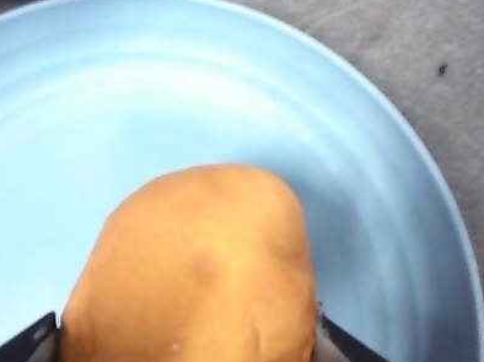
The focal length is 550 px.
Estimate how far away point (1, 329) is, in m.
0.18
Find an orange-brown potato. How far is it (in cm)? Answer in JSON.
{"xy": [188, 338], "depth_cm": 10.1}
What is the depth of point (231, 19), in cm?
16.9
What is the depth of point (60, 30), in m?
0.18
